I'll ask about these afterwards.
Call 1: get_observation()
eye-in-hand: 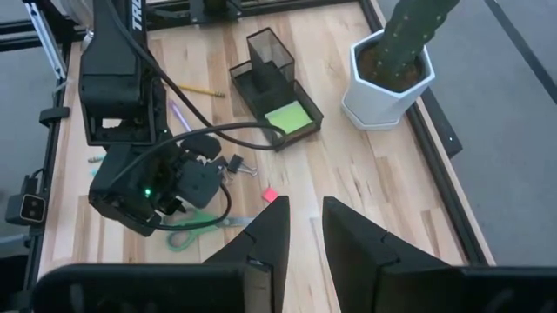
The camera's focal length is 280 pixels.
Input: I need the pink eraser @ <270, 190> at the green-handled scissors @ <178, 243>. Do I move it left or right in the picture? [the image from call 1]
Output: left
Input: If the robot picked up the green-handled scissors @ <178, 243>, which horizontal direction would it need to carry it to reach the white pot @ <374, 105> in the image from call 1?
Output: right
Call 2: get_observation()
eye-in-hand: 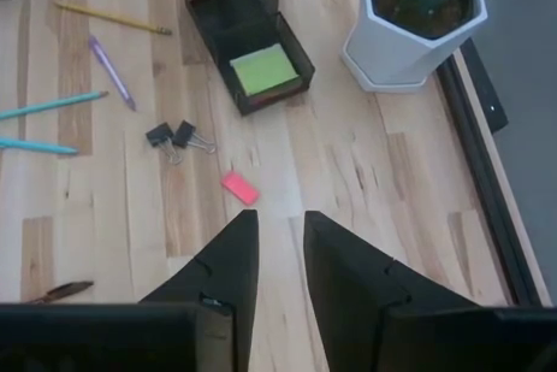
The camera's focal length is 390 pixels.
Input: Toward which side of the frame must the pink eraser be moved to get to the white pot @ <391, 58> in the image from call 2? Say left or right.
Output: right
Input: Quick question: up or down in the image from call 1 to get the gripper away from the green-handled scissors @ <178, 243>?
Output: up
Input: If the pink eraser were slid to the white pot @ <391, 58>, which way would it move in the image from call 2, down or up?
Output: up
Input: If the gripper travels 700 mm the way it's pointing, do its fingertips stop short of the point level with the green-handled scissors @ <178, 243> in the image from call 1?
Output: No
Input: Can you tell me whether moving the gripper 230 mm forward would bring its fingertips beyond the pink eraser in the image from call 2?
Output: No
